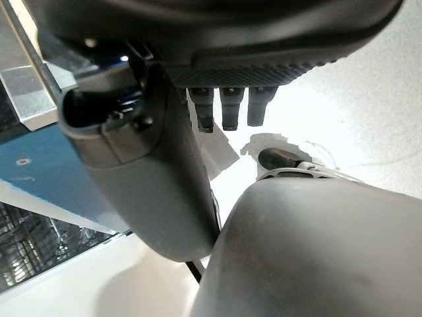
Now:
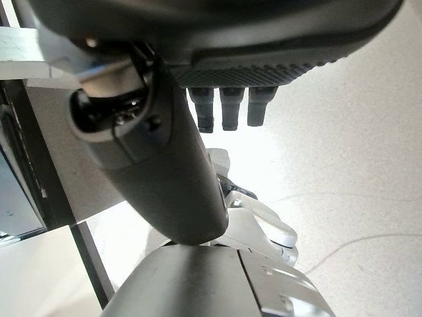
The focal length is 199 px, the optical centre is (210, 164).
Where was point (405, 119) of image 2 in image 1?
out of view
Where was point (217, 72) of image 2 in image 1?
on the gripper
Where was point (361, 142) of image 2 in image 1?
out of view
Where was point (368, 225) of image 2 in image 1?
out of view
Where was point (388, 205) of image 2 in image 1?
out of view
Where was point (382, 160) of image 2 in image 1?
out of view
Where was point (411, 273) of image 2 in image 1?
out of view
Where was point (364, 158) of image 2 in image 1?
out of view
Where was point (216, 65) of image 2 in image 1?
on the gripper
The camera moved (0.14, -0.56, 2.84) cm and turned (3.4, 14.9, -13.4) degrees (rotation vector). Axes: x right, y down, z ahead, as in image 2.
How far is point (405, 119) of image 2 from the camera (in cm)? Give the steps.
Same point in image 1: out of view, so can't triangulate
Depth by eye ≈ 58.5 cm
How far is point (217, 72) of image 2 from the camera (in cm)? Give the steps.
Same point in image 1: it moves with the camera, so can't triangulate
Depth by eye ≈ 7.3 cm
